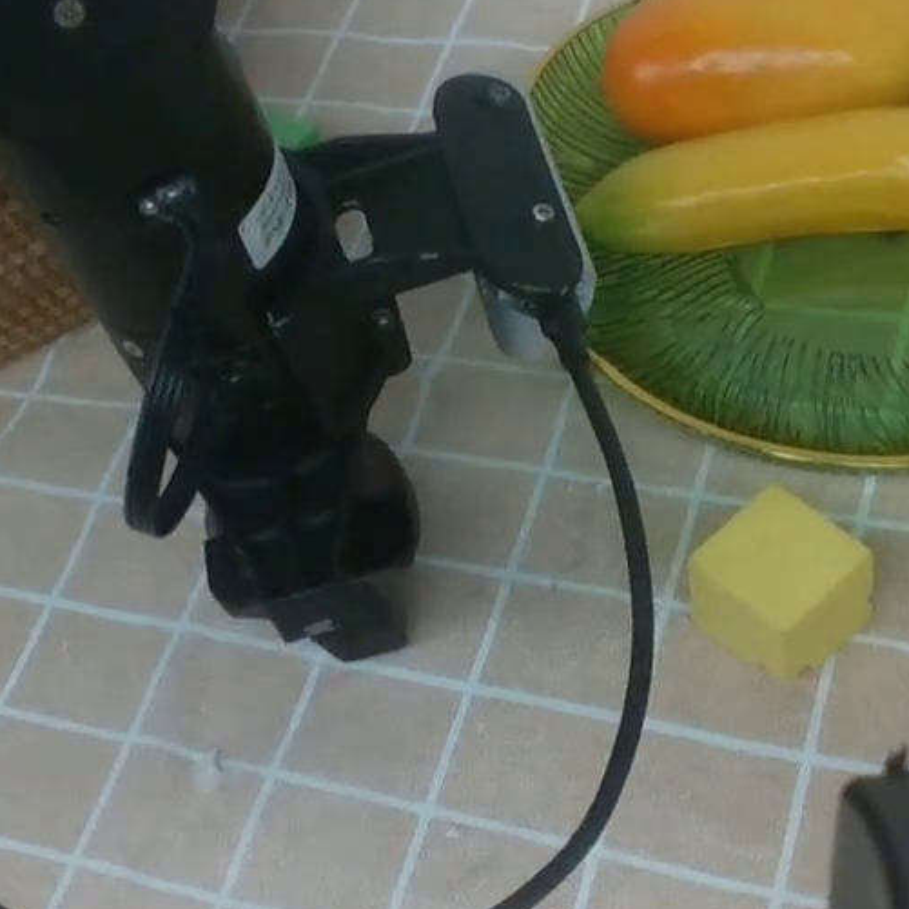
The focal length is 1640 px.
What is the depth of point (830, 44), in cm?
52.1
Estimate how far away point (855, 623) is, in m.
0.457
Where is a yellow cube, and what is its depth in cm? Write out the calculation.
Position in the image: (777, 576)
Endpoints: (711, 537), (852, 637)
Apparent size = sqrt((852 - 711)^2 + (637 - 537)^2) = 173 px
Actual size ≈ 4.8 cm
Distance = focal length * actual size / apparent size = 1640 * 4.8 / 173 = 45.5 cm
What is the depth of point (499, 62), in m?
0.643
